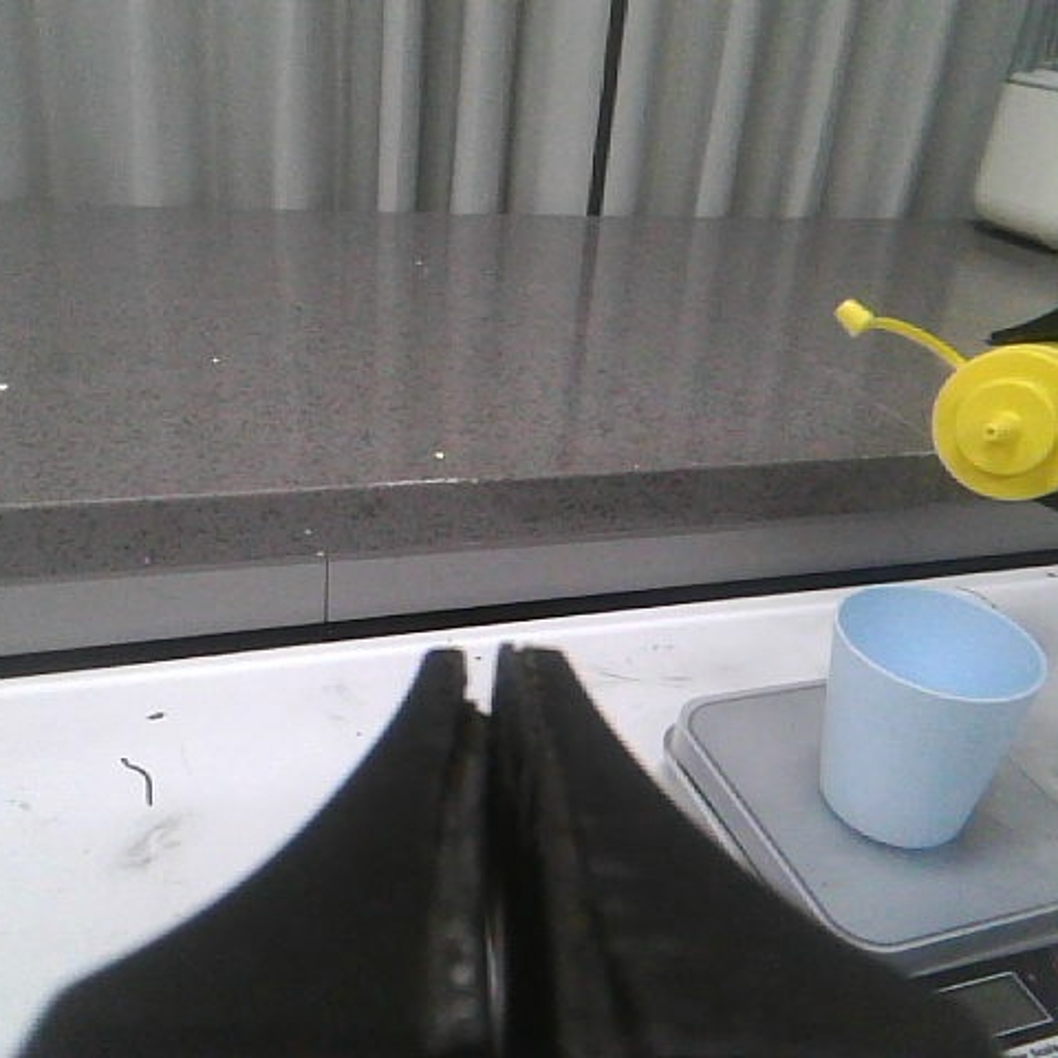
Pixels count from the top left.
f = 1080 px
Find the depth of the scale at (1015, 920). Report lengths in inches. 15.7
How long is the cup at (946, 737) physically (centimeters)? 10.2
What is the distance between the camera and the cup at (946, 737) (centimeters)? 38.9
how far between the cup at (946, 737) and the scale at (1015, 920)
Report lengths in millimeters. 76
